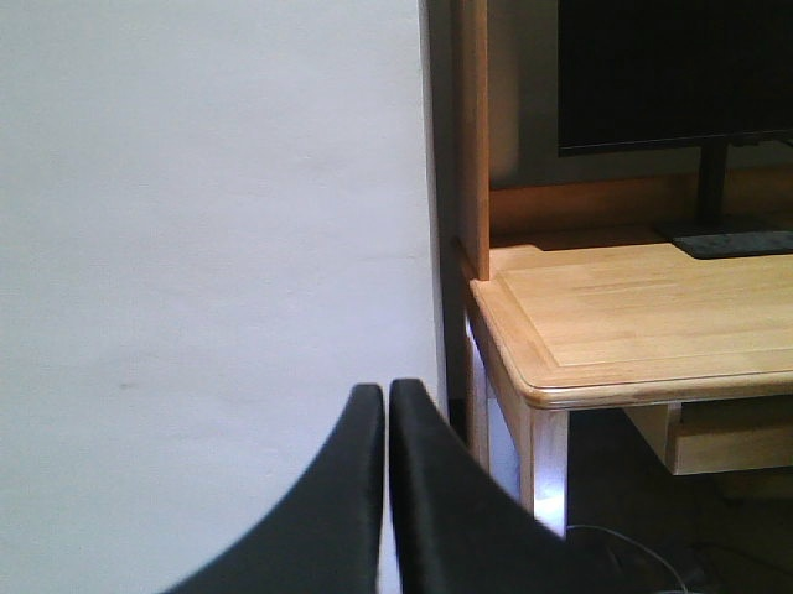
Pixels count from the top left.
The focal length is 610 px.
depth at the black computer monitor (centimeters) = 85
